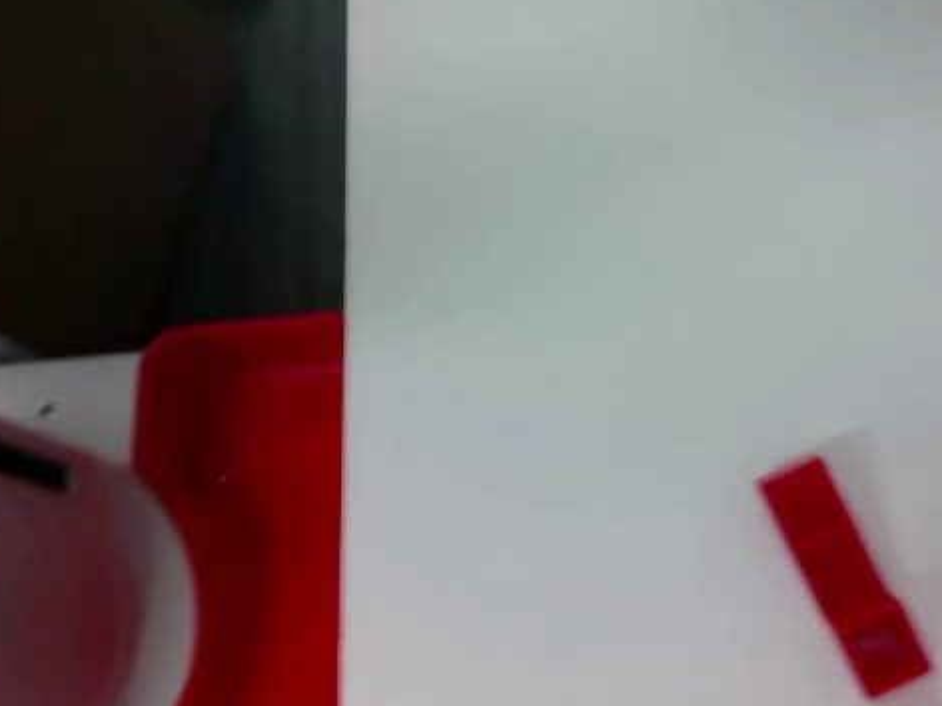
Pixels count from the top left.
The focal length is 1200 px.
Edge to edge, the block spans 0.6 inches.
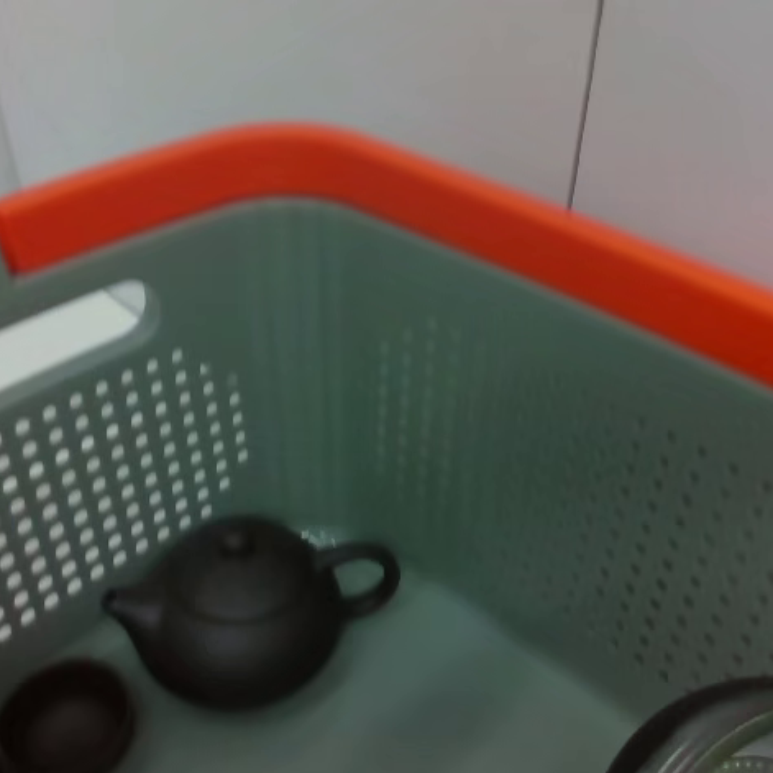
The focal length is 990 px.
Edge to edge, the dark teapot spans 3.2 inches.
